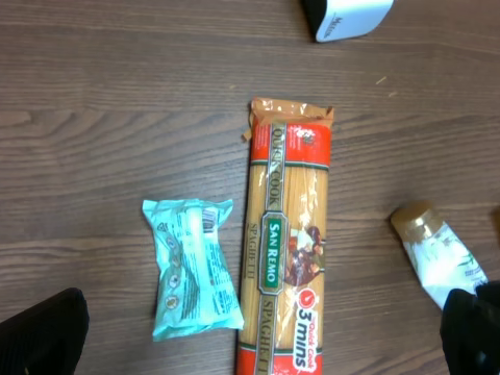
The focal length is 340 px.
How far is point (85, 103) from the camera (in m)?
0.334
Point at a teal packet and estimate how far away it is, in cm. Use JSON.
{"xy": [198, 302], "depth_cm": 30.5}
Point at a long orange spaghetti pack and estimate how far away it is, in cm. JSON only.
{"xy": [279, 350], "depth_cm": 30.9}
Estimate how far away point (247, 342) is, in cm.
31.9
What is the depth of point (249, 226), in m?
0.343
